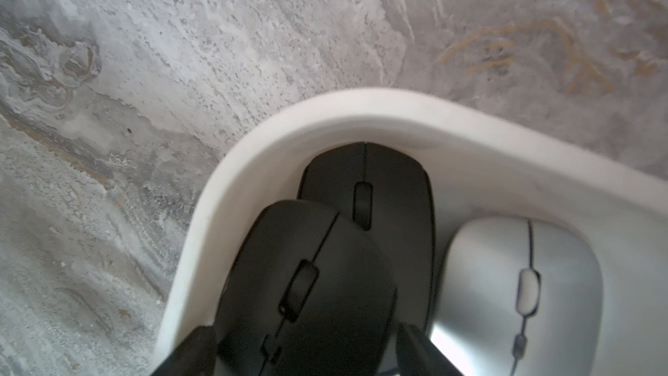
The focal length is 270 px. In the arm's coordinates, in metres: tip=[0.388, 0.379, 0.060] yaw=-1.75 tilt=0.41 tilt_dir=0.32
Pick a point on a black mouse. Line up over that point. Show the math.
Black mouse: pixel (303, 318)
Where the gripper would land: (309, 339)
Error right in the image ≈ 0.001 m
Error up in the image ≈ 0.015 m
Image right, in the arm's axes = (cos(yaw), sin(yaw)) = (cos(-1.75), sin(-1.75)) = (-0.178, -0.984)
Image up, in the arm's axes = (-sin(yaw), cos(yaw)) = (0.984, -0.178)
Move = error right × image right + error up × image up = 0.001 × (-0.178, -0.984) + 0.015 × (0.984, -0.178) = (0.015, -0.004) m
New position = tip + move = (0.388, 0.379) + (0.015, -0.004) = (0.403, 0.375) m
Distance to move = √(0.015² + (-0.004)²) = 0.016 m
Lined up before the move (within 0.02 m)? 0.016 < 0.02, so yes
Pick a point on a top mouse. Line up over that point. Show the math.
Top mouse: pixel (361, 177)
Where the gripper would land: (309, 339)
Error right in the image ≈ 0.017 m
Error up in the image ≈ 0.053 m
Image right, in the arm's axes = (cos(yaw), sin(yaw)) = (cos(-1.75), sin(-1.75)) = (-0.178, -0.984)
Image up, in the arm's axes = (-sin(yaw), cos(yaw)) = (0.984, -0.178)
Move = error right × image right + error up × image up = 0.017 × (-0.178, -0.984) + 0.053 × (0.984, -0.178) = (0.049, -0.026) m
New position = tip + move = (0.388, 0.379) + (0.049, -0.026) = (0.437, 0.353) m
Distance to move = √(0.049² + (-0.026)²) = 0.055 m
Lined up before the move (within 0.02 m)? 0.055 ≥ 0.02, so no
